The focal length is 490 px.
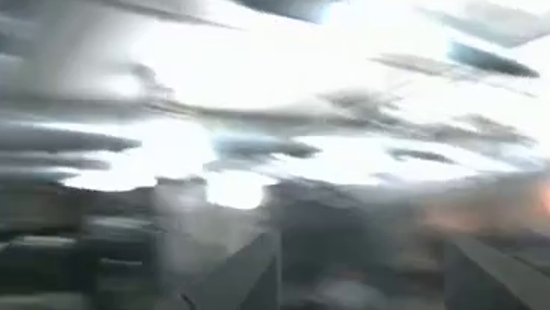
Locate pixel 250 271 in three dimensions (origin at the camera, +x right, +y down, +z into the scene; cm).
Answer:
(-0.4, 2.0, 8.2)

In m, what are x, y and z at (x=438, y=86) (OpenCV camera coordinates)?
(1.339, -0.552, 3.902)

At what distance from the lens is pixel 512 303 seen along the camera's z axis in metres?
0.072

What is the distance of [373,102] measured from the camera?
3.991m

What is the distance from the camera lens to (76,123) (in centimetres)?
384.5

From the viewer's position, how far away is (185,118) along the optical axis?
155.81 inches

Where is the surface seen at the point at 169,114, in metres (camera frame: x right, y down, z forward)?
(-0.813, -0.316, 3.953)

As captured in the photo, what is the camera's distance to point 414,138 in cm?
389.0

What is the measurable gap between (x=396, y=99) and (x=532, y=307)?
13.141 feet

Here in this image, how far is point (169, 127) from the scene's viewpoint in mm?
3925

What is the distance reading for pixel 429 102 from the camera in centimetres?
389.8

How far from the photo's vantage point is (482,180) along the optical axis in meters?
3.632

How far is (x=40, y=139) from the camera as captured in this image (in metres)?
3.811
